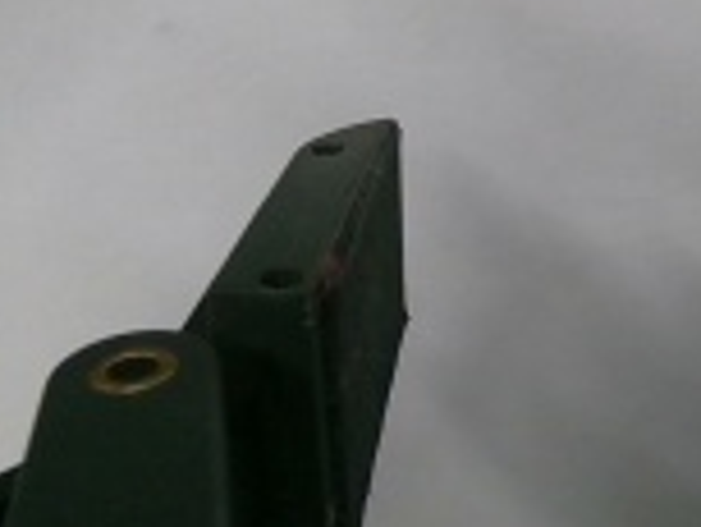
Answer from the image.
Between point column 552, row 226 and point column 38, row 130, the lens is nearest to point column 552, row 226.
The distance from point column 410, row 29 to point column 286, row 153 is 2.4 cm.
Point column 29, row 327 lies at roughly 13.3 cm from the camera.
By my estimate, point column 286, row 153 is 13.3 cm from the camera.
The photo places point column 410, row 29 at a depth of 13.7 cm.
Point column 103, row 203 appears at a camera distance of 13.7 cm.
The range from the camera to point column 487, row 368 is 11.9 cm.
